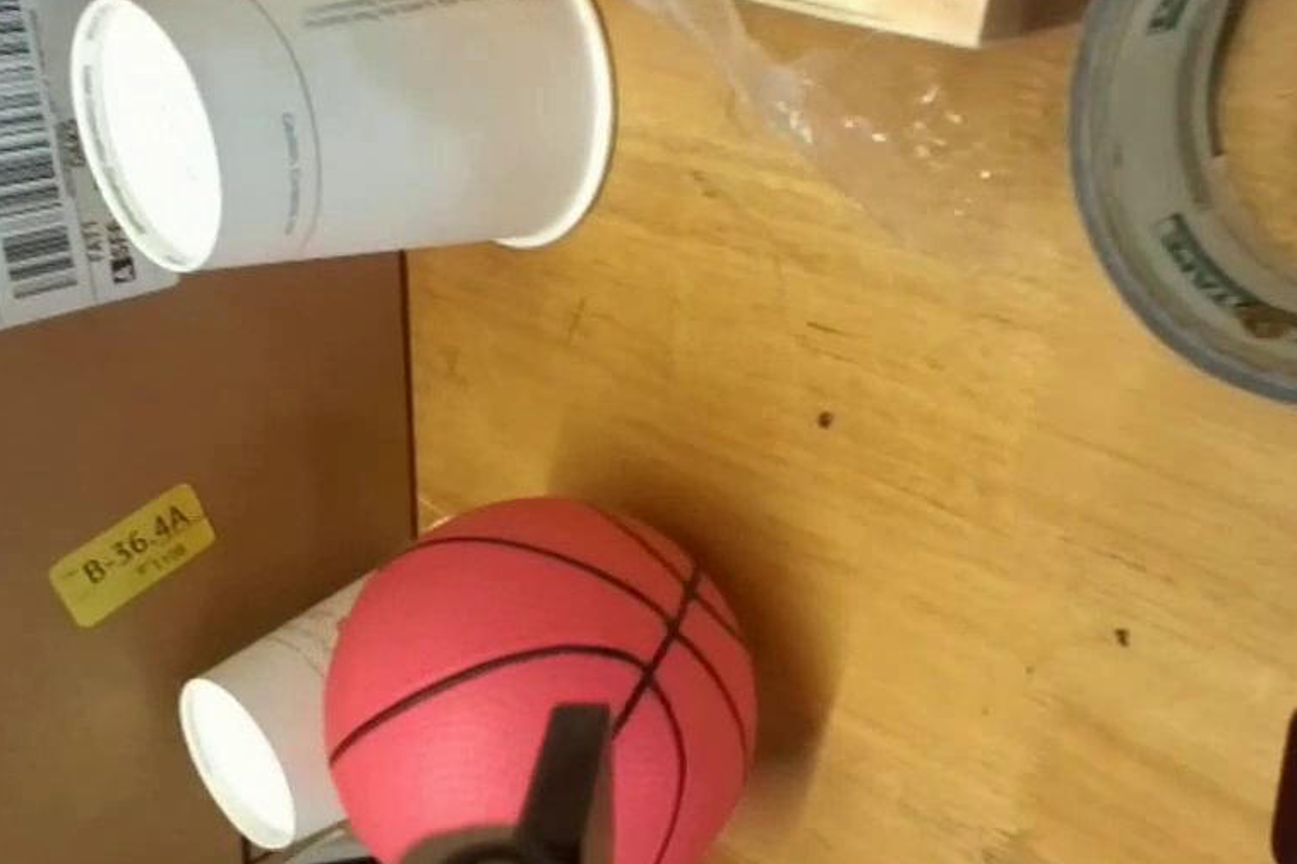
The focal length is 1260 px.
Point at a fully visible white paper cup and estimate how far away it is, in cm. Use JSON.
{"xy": [348, 114], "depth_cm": 28.7}
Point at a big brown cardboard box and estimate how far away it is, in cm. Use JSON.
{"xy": [7, 636], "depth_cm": 35.3}
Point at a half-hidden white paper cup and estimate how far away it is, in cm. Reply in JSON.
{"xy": [280, 707], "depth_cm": 37.4}
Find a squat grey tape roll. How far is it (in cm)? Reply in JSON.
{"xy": [1145, 175], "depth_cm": 21.3}
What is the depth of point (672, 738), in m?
0.310
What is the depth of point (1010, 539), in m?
0.303
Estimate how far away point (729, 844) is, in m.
0.422
